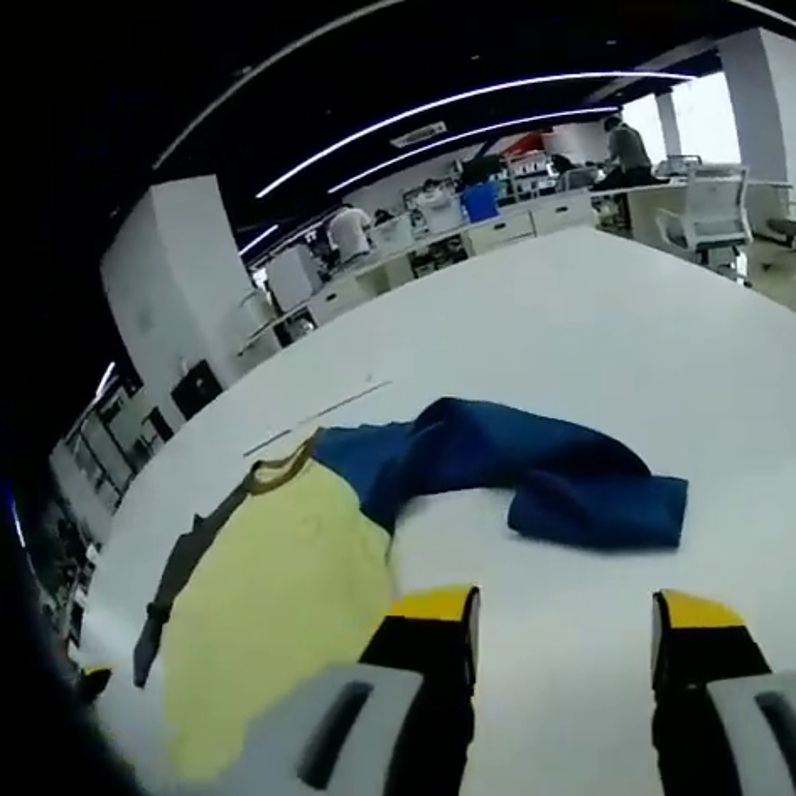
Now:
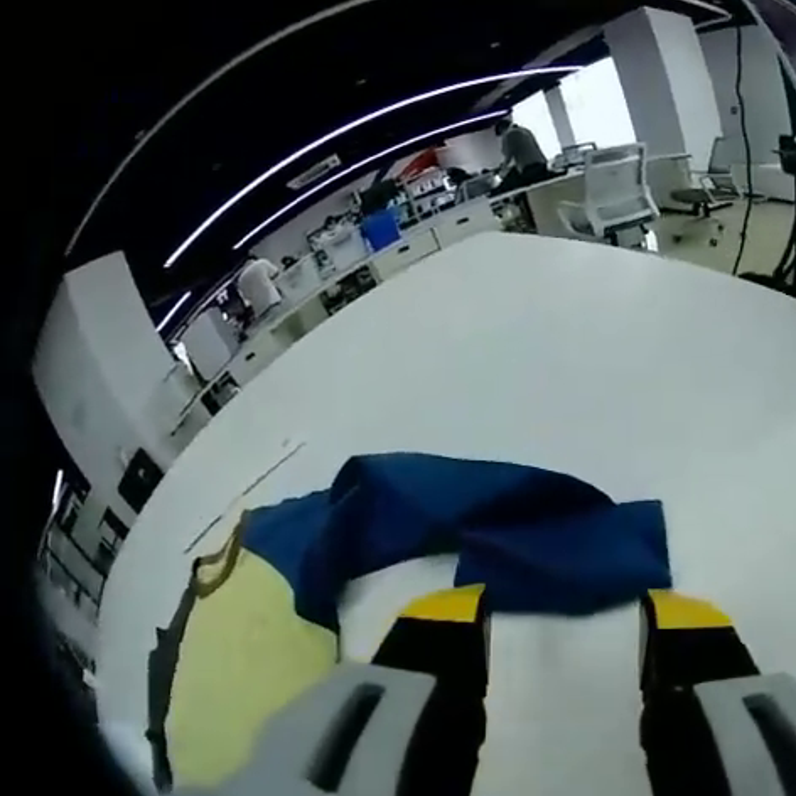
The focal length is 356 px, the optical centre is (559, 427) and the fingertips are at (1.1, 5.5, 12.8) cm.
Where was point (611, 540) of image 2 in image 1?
[643, 501]
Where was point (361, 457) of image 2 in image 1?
[451, 399]
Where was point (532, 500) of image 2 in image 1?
[588, 454]
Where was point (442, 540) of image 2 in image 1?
[506, 476]
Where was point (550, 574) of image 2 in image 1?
[593, 515]
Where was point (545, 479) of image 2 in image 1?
[601, 439]
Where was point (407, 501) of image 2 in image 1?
[484, 441]
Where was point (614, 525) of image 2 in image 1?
[647, 490]
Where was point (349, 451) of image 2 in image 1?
[439, 393]
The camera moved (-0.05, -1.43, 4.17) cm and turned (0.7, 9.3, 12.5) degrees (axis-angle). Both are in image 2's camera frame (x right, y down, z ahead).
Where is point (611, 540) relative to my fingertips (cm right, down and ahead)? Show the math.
In image 1: (643, 501)
Lens distortion: small
With the camera's turn undone = (643, 501) rotated by (-0.7, -9.3, -12.5) degrees = (598, 490)
Shift in y = 490 − 540 = -50 px
Pixels from centre = 490 − 427 = 63 px
Depth = (focal length × move down − pixels from centre × move ahead) ÷ shift = (356 × (-1.43) − 63 × 4.17) ÷ (-50) = (-509.08 − 262.71) ÷ (-50) = -771.79 ÷ (-50) = 15.4 cm
Right of the camera ≈ 2.4 cm
Down from the camera ≈ 5.1 cm
From the fingertips = (right, down, depth) − fingertips = (2.4, 5.1, 15.4) − (1.1, 5.5, 12.8) = (1.3, -0.4, 2.6) cm
If I closed now, would that point be between the fingertips? no
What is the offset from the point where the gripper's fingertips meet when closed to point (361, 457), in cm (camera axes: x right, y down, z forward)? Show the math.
In image 1: (451, 399)
Lens distortion: too large to triangulate
Depth by eye ≈ 19.5 cm
Right of the camera ≈ -12.2 cm
Down from the camera ≈ 1.9 cm
From the fingertips = (right, down, depth) − fingertips = (-12.2, 1.9, 19.5) − (1.1, 5.5, 12.8) = (-13.3, -3.6, 6.7) cm
If I closed now, would that point be between the fingertips? no
